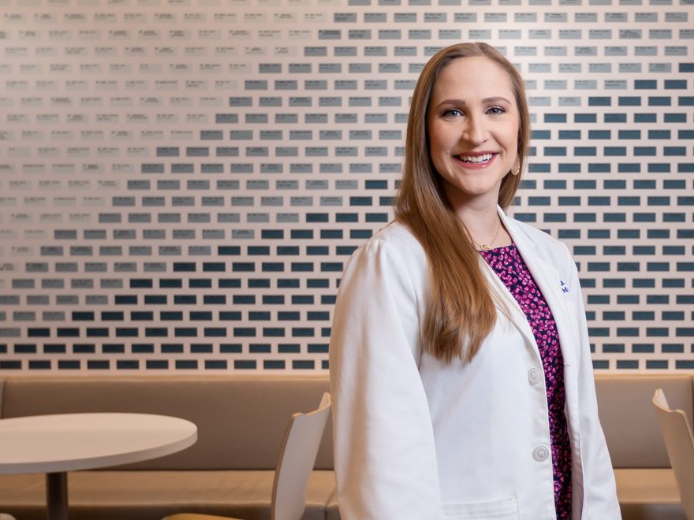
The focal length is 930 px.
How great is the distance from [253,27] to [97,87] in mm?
722

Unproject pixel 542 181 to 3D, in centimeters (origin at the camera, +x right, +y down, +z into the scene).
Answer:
(83, -33, 391)

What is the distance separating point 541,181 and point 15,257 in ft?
7.52

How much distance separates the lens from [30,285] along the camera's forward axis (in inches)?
164

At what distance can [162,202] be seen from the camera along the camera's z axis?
4.08 metres

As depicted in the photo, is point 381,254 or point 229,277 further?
point 229,277

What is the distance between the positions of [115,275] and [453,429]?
3.07 meters

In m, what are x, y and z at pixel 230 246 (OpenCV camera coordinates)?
(-0.50, -0.06, 4.07)

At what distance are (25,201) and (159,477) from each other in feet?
4.37

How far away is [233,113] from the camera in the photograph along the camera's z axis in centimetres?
403

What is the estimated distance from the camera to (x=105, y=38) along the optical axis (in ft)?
13.3

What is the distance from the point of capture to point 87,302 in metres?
4.14

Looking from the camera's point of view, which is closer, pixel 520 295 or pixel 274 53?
pixel 520 295

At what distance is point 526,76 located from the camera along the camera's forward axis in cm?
390

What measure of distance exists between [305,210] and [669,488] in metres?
1.85

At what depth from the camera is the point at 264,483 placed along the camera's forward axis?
3.70 metres

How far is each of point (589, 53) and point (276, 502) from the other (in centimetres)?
232

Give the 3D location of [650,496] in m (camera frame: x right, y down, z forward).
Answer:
(1.12, 0.88, 3.39)

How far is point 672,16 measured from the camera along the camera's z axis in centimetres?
383

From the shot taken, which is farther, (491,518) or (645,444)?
(645,444)

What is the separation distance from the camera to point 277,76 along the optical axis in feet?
13.1
